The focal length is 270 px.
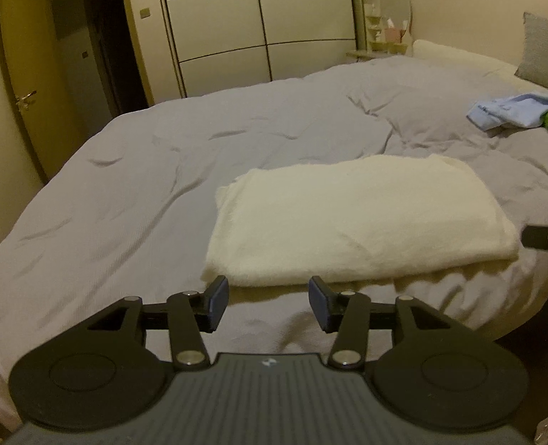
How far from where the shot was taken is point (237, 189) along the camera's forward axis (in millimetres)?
389

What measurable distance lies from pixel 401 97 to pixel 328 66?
1507mm

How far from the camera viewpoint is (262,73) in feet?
6.350

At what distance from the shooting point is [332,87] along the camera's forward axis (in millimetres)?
1010

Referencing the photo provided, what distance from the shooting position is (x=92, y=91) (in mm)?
2165

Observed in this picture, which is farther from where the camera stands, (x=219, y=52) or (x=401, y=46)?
(x=219, y=52)

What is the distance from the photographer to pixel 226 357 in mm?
63

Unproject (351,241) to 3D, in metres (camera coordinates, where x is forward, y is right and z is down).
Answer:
(0.284, 0.084, 0.021)

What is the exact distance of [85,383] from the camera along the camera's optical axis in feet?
0.138

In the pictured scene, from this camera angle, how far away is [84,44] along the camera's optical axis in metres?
1.824

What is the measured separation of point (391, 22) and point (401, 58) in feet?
2.044

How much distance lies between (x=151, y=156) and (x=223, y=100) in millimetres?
533

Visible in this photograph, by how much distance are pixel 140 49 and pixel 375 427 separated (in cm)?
229.1

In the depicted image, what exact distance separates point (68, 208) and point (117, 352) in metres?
0.672

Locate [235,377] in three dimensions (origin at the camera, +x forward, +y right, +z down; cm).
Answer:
(5.5, -0.9, 3.7)

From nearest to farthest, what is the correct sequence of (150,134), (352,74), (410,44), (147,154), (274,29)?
(147,154)
(150,134)
(352,74)
(410,44)
(274,29)

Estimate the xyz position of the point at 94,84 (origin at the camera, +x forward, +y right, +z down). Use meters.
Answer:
(2.131, -1.933, -1.501)

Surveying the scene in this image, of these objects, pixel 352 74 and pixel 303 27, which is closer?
pixel 352 74

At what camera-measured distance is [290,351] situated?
9.67 inches

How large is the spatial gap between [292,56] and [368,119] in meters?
1.553

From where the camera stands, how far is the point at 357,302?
0.095 m

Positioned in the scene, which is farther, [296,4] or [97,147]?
[296,4]

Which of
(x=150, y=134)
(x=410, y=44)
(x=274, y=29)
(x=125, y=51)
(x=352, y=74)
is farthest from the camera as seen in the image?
(x=125, y=51)
